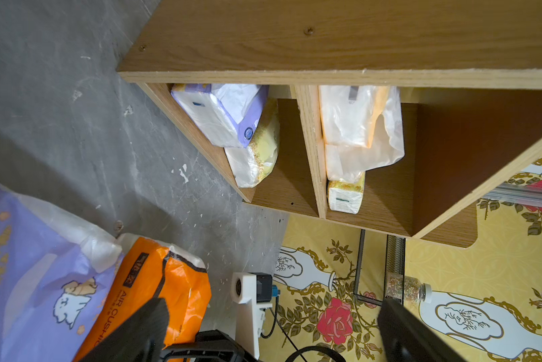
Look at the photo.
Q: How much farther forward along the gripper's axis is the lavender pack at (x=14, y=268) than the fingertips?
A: 2.3 centimeters
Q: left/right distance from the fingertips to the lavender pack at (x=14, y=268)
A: left 13.1 centimeters
